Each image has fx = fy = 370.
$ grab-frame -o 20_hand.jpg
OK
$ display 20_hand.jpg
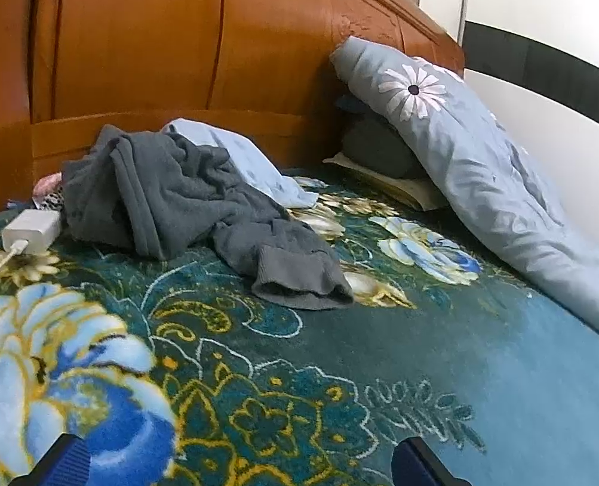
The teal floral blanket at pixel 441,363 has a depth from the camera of 11.3 inches.
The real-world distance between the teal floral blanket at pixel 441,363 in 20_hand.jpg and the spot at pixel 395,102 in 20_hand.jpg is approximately 19.5 inches.
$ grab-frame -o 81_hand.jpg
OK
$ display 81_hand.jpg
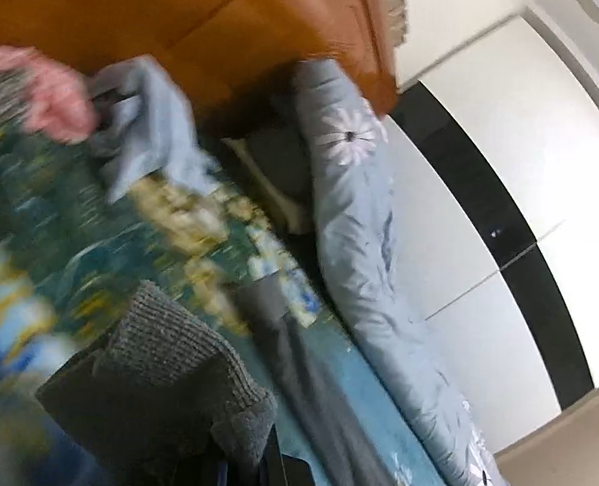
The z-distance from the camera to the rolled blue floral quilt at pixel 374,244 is 31.3 inches.
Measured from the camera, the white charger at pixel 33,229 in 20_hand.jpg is 10.8 inches away.
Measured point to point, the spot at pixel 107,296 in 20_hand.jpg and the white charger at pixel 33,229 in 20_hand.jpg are 4.5 inches apart.
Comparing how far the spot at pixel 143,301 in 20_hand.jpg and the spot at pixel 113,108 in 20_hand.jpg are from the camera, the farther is the spot at pixel 113,108 in 20_hand.jpg.
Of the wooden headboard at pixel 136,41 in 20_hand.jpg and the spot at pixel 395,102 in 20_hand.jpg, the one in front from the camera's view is the wooden headboard at pixel 136,41 in 20_hand.jpg.
